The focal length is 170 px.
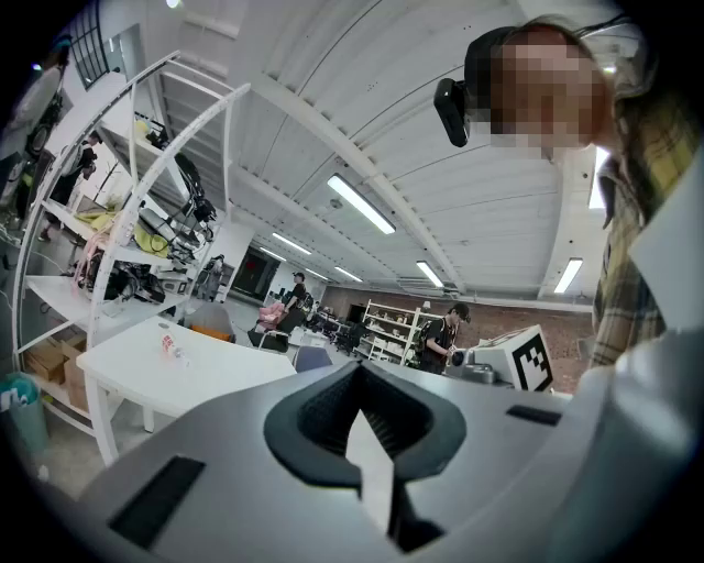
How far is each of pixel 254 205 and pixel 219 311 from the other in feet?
11.286

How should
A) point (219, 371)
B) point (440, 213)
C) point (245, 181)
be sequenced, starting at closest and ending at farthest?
point (219, 371)
point (440, 213)
point (245, 181)

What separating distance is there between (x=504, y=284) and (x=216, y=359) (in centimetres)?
487.2

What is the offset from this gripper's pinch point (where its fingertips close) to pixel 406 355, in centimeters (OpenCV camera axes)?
(133.6, 195.6, 385.2)

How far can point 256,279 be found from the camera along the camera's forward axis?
505.3 centimetres

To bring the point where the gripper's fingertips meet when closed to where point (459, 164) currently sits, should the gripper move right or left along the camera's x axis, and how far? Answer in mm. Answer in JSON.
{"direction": "right", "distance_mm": 1070}

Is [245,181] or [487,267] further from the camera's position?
[487,267]

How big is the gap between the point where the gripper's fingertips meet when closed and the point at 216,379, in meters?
0.703

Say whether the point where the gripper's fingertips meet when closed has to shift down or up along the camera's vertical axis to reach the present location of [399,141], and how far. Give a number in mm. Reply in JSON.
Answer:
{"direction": "up", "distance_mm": 1451}

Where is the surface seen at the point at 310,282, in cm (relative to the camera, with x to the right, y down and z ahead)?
(-148.1, 12.2, 548.6)

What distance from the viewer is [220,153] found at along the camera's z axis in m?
0.814

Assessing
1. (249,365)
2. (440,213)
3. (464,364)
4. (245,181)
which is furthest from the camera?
(245,181)

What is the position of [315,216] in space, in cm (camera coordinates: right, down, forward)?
(-84.5, -134.2, 337.7)

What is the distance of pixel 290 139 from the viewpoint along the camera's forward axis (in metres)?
1.665

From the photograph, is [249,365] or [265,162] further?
[265,162]

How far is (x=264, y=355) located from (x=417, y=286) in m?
4.406

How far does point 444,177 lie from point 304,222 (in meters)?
3.141

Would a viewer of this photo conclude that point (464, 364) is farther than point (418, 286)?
No

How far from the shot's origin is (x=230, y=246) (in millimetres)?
4618

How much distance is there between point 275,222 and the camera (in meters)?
4.305

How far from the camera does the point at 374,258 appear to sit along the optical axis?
177.23 inches

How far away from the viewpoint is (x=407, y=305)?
4.746 meters

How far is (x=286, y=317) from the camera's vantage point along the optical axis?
240.8 cm

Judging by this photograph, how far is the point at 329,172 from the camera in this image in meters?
2.092

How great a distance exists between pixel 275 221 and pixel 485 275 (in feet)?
17.953

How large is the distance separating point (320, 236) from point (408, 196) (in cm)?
274.6

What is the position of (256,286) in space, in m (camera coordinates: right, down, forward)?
(-3.260, 0.268, 5.059)
